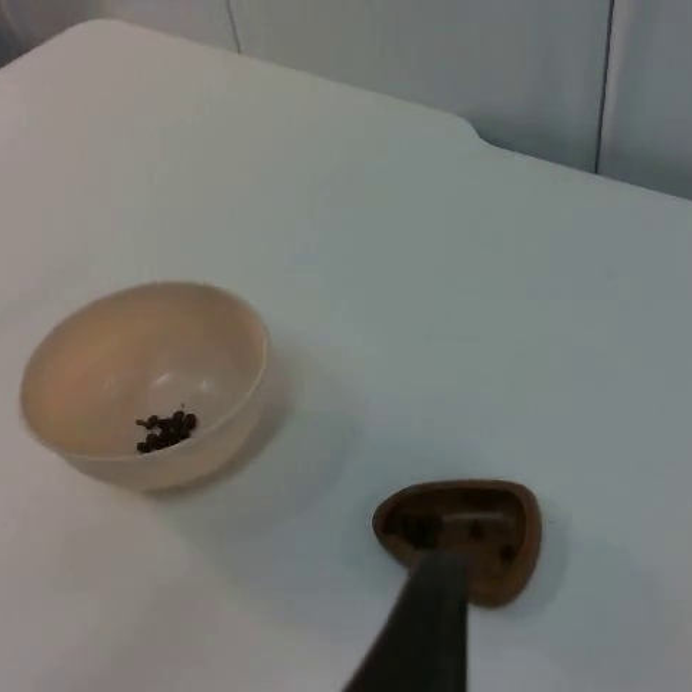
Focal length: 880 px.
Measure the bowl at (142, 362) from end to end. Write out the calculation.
True size: about 14.4 cm
Edge pixels: (20, 386), (268, 386)
Size in pixels = 268 - 20 = 248 px
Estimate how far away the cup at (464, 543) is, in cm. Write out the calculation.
True size: about 8.9 cm
Edge pixels: (379, 543), (541, 543)
Size in pixels = 541 - 379 = 162 px
Distance from the camera = focal length * true size / size in pixels = 880 * 8.9 / 162 = 48.3 cm
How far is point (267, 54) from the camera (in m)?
0.88
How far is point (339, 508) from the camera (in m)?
0.52
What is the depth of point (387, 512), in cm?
49.7
